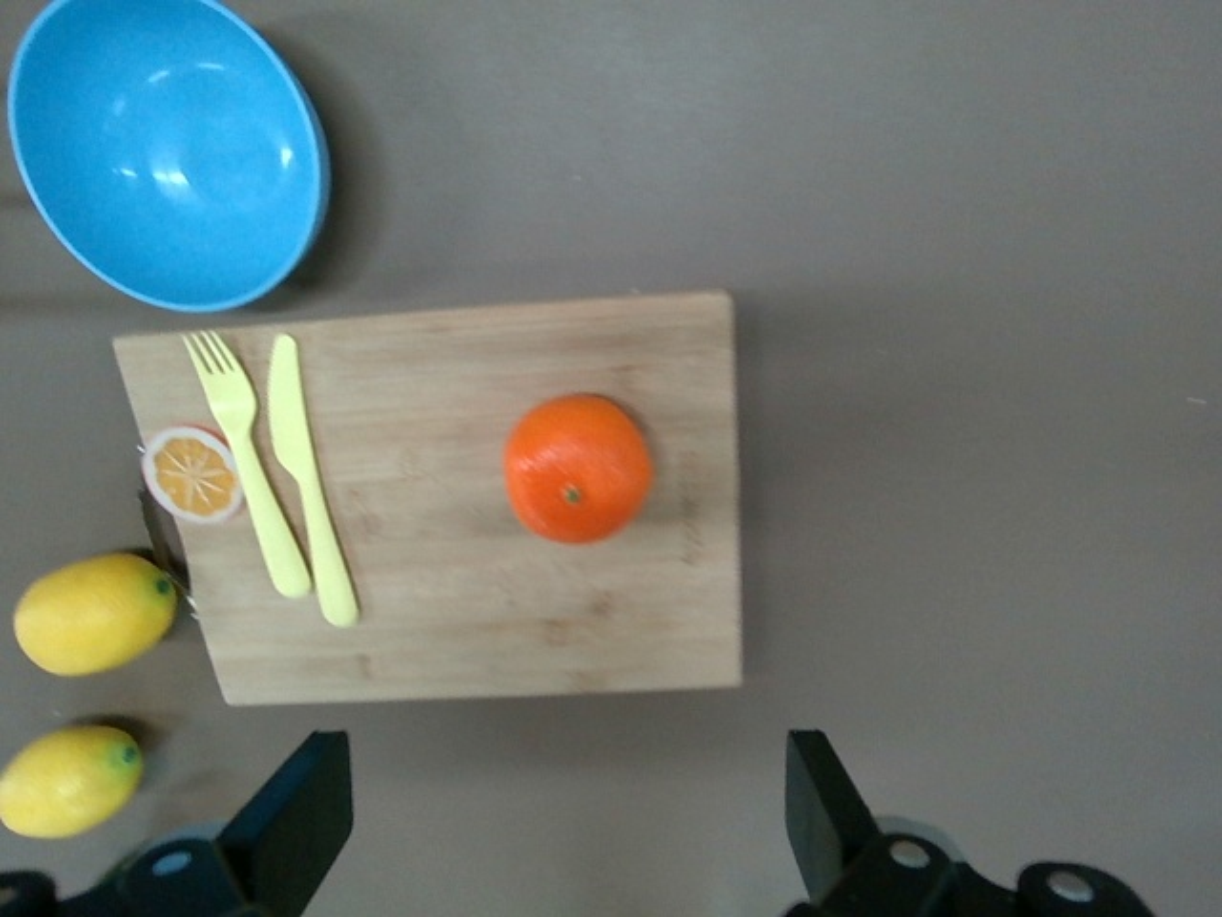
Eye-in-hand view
Question: The orange at x=579, y=467 — how wide is it in reality? Give it in cm.
Answer: 7.3 centimeters.

Question: Quick one: depth of the orange at x=579, y=467? Give it in cm.
Answer: 35.4 centimeters.

